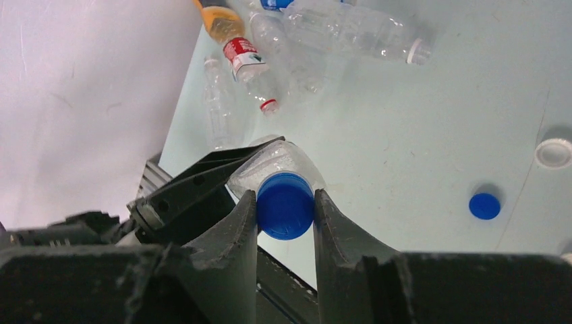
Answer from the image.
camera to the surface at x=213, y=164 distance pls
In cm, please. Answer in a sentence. The z-distance from the camera to the surface at x=213, y=164 is 25.5 centimeters.
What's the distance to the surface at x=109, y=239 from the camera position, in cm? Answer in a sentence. The camera is separated from the surface at x=109, y=239 by 24.5 centimeters.
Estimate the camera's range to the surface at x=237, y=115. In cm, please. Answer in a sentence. From where the picture was taken, the surface at x=237, y=115 is about 56.6 centimeters away.
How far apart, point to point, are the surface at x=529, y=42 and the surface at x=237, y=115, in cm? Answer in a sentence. The distance from the surface at x=529, y=42 to the surface at x=237, y=115 is 44.5 centimeters.
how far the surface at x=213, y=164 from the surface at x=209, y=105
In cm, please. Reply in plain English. Straight-line distance, the surface at x=213, y=164 to the surface at x=209, y=105: 37.5 centimeters.
